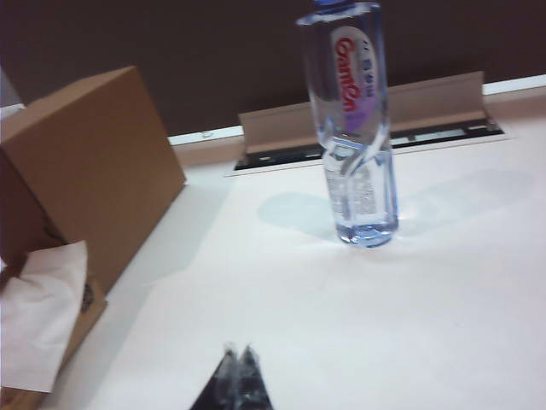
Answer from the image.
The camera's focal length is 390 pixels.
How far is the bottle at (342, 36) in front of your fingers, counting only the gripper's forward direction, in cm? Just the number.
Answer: 23
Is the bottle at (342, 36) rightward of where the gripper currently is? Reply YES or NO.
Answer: YES
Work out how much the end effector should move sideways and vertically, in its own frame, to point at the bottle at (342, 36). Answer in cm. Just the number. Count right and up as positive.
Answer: (5, 4)
